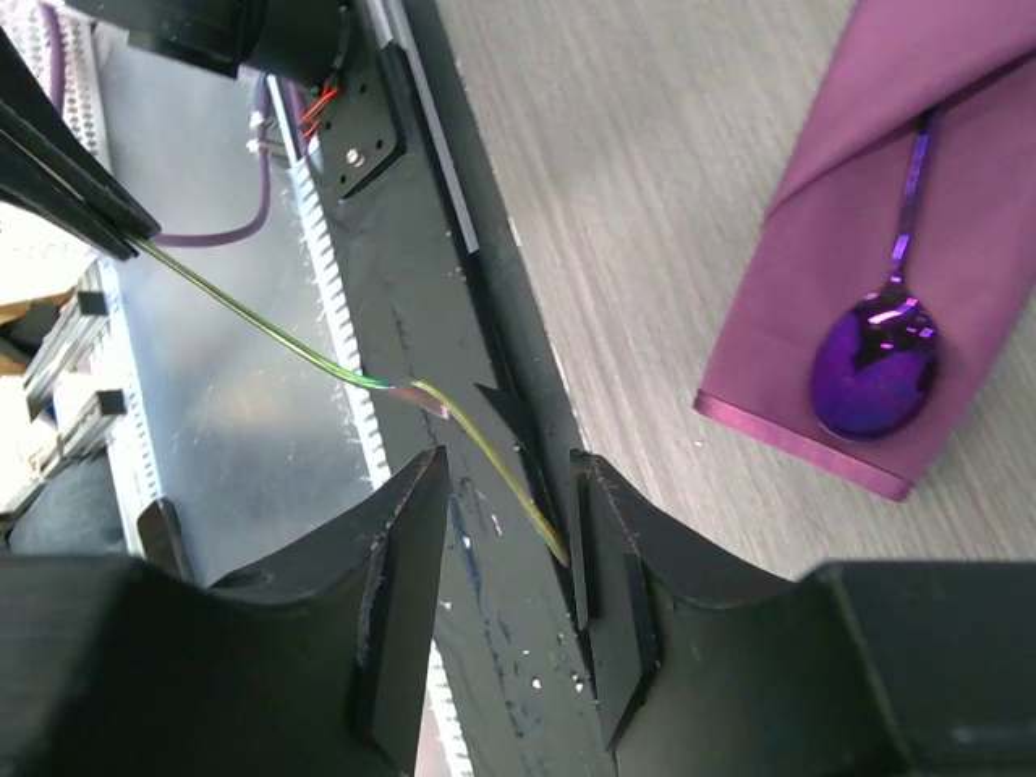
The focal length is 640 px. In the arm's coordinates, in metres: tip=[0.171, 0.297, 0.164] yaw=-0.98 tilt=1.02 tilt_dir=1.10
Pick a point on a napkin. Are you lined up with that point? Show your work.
Napkin: at (908, 55)
Where the gripper would land if lowered straight down: (708, 426)
Offset right in the image ≈ 0.064 m
Offset up in the image ≈ 0.124 m
Image right, in the arm's axes = (cos(yaw), sin(yaw)) = (cos(-0.98), sin(-0.98)) = (0.557, -0.830)
Image up, in the arm's axes = (-sin(yaw), cos(yaw)) = (0.830, 0.557)
Move = offset right × image right + offset up × image up = 0.064 × (0.557, -0.830) + 0.124 × (0.830, 0.557) = (0.139, 0.016) m
Target = tip + move = (0.171, 0.297) + (0.139, 0.016) = (0.310, 0.313) m
Distance to move = √(0.139² + 0.016²) = 0.140 m
Lined up (within 0.02 m)? 0.140 ≥ 0.02, so no
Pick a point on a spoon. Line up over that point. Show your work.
Spoon: at (876, 365)
Where the gripper would land if lowered straight down: (708, 426)
Offset right in the image ≈ 0.057 m
Offset up in the image ≈ 0.024 m
Image right, in the arm's axes = (cos(yaw), sin(yaw)) = (cos(-0.98), sin(-0.98)) = (0.557, -0.830)
Image up, in the arm's axes = (-sin(yaw), cos(yaw)) = (0.830, 0.557)
Move = offset right × image right + offset up × image up = 0.057 × (0.557, -0.830) + 0.024 × (0.830, 0.557) = (0.052, -0.034) m
Target = tip + move = (0.171, 0.297) + (0.052, -0.034) = (0.223, 0.263) m
Distance to move = √(0.052² + (-0.034)²) = 0.062 m
Lined up before moving (within 0.02 m)? 0.062 ≥ 0.02, so no
